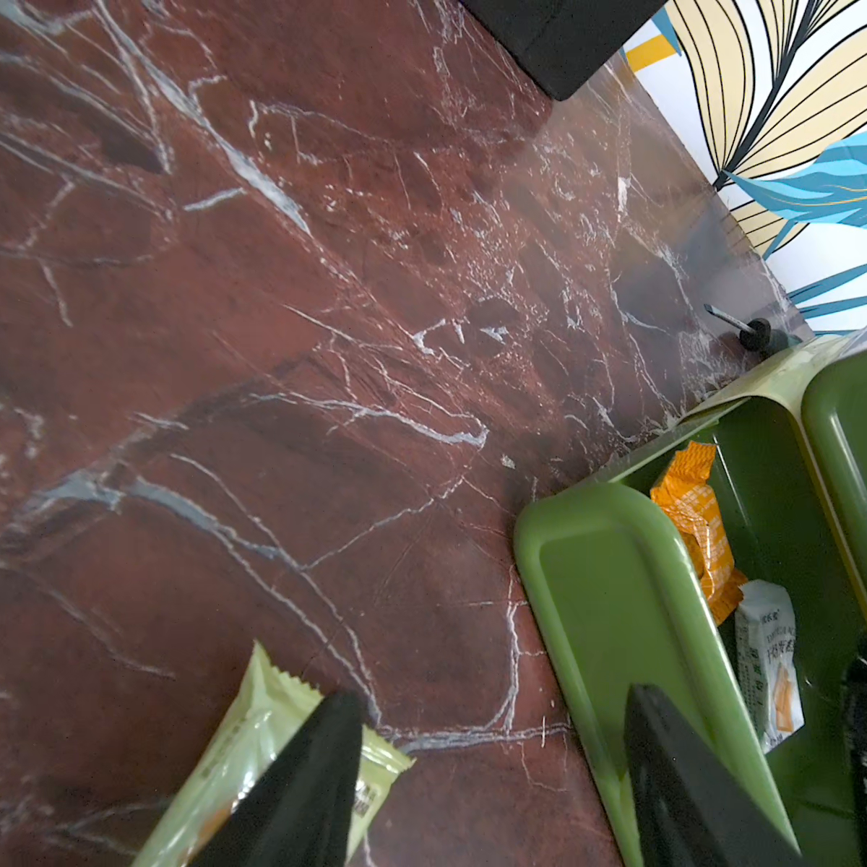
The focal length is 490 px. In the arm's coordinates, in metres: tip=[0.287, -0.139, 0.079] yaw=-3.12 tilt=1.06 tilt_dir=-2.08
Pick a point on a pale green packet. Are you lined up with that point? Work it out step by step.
Pale green packet: at (249, 742)
Going straight down, the gripper lands at: (335, 684)
Gap right in the picture ≈ -0.028 m
Gap up in the picture ≈ -0.008 m
Picture right, in the arm's axes = (cos(yaw), sin(yaw)) = (cos(-3.12), sin(-3.12)) = (-1.000, -0.022)
Picture up, in the arm's axes = (-sin(yaw), cos(yaw)) = (0.022, -1.000)
Move = gap right * picture right + gap up * picture up = -0.028 * (-1.000, -0.022) + (-0.008) * (0.022, -1.000) = (0.028, 0.009) m
Goal = tip + move = (0.287, -0.139) + (0.028, 0.009) = (0.315, -0.130) m
Distance to move = sqrt(0.028^2 + 0.009^2) = 0.029 m
Lined up (within 0.02 m)? 0.029 >= 0.02, so no
